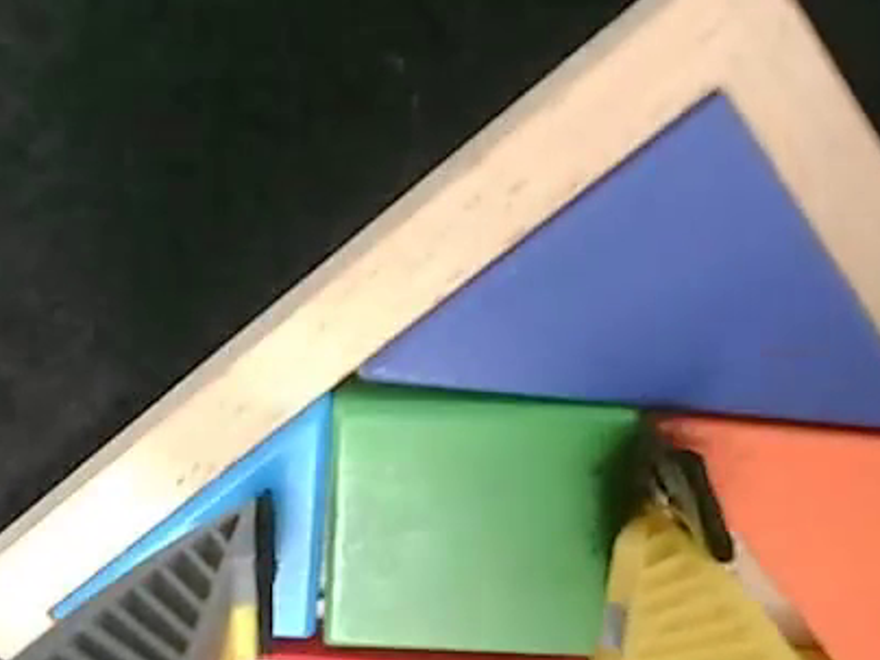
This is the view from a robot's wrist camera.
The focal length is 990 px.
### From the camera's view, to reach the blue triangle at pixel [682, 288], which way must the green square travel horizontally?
Right

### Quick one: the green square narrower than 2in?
Yes

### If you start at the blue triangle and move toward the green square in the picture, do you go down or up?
Down

